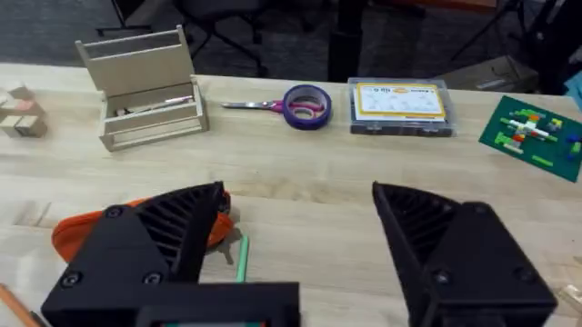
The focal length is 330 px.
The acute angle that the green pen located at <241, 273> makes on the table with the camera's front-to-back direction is 4 deg.
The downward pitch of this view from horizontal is 51 deg.
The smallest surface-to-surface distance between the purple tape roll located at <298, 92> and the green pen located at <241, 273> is 23.4 cm.
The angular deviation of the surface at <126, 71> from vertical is 11 deg.
